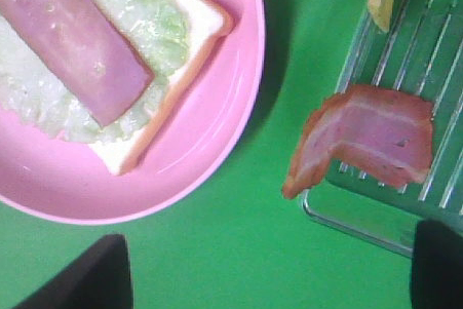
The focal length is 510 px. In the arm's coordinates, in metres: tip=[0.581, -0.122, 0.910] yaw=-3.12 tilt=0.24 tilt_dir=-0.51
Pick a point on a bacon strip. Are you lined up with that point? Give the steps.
Bacon strip: pixel (46, 5)
Going straight down, the gripper lands at: (300, 166)
Offset right in the image ≈ -0.143 m
Offset up in the image ≈ 0.057 m
Image right, in the arm's axes = (cos(yaw), sin(yaw)) = (cos(-3.12), sin(-3.12)) = (-1.000, -0.022)
Image up, in the arm's axes = (-sin(yaw), cos(yaw)) = (0.022, -1.000)
Move = offset right * image right + offset up * image up = -0.143 * (-1.000, -0.022) + 0.057 * (0.022, -1.000) = (0.144, -0.054) m
New position = tip + move = (0.581, -0.122) + (0.144, -0.054) = (0.725, -0.176) m
Distance to move = sqrt(0.144^2 + (-0.054)^2) = 0.154 m
Lined up (within 0.02 m)? 0.154 >= 0.02, so no
